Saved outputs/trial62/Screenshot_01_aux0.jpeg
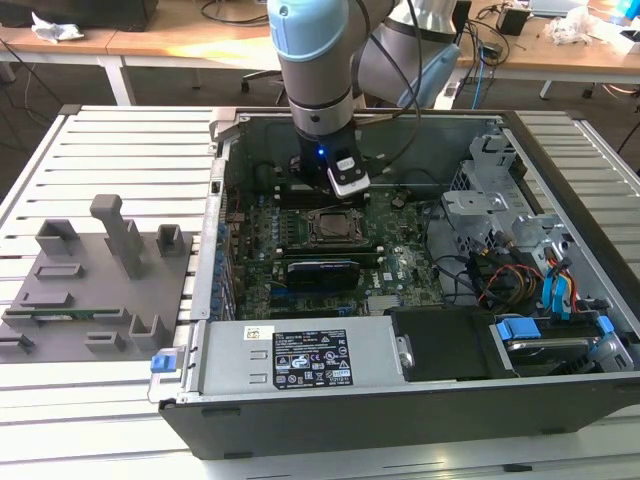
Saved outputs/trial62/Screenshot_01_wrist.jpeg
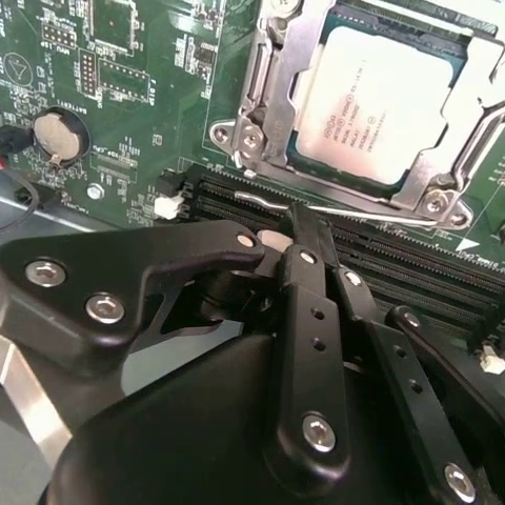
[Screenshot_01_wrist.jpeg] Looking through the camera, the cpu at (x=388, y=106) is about 132 mm away.
